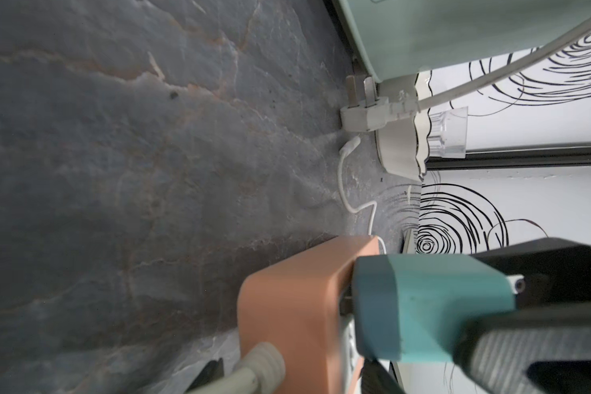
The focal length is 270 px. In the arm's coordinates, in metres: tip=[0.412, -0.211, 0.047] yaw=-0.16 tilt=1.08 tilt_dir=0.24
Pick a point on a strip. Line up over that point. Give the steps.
Strip: at (292, 329)
Where the gripper would land: (290, 371)
Gap right in the picture ≈ -0.007 m
Gap up in the picture ≈ 0.019 m
Picture right, in the arm's axes = (cos(yaw), sin(yaw)) = (cos(-0.16), sin(-0.16)) = (0.987, -0.159)
Picture up, in the arm's axes = (-sin(yaw), cos(yaw)) = (0.159, 0.987)
Move = gap right × picture right + gap up × picture up = -0.007 × (0.987, -0.159) + 0.019 × (0.159, 0.987) = (-0.004, 0.020) m
Target = tip + move = (0.412, -0.211) + (-0.004, 0.020) = (0.408, -0.191) m
Distance to move = √((-0.004)² + 0.020²) = 0.02040 m
Lined up before moving (within 0.02 m)? 0.02040 ≥ 0.02, so no
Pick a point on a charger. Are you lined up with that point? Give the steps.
Charger: at (429, 304)
Where the gripper would land: (290, 371)
Gap right in the picture ≈ 0.010 m
Gap up in the picture ≈ 0.029 m
Picture right, in the arm's axes = (cos(yaw), sin(yaw)) = (cos(-0.16), sin(-0.16)) = (0.987, -0.159)
Picture up, in the arm's axes = (-sin(yaw), cos(yaw)) = (0.159, 0.987)
Move = gap right × picture right + gap up × picture up = 0.010 × (0.987, -0.159) + 0.029 × (0.159, 0.987) = (0.014, 0.027) m
Target = tip + move = (0.412, -0.211) + (0.014, 0.027) = (0.426, -0.184) m
Distance to move = √(0.014² + 0.027²) = 0.030 m
Lined up (within 0.02 m)? 0.030 ≥ 0.02, so no
